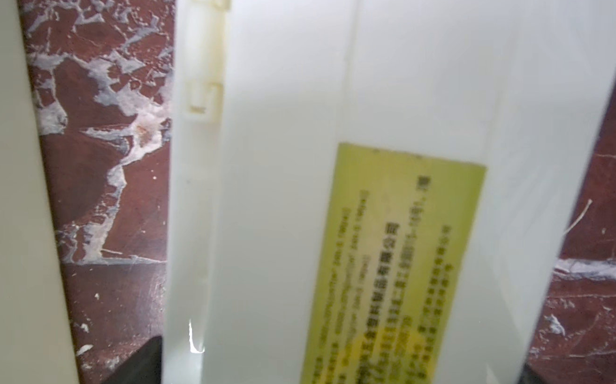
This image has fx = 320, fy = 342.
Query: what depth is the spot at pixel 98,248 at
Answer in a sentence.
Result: It's roughly 17.9 cm from the lens.
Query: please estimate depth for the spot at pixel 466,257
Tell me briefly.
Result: 6.8 cm from the camera.
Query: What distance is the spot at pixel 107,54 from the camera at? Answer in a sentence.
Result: It's 15.1 cm away.
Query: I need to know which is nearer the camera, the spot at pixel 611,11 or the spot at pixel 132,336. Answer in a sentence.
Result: The nearer one is the spot at pixel 611,11.
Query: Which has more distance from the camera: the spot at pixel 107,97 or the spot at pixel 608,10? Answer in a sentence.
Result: The spot at pixel 107,97 is farther.
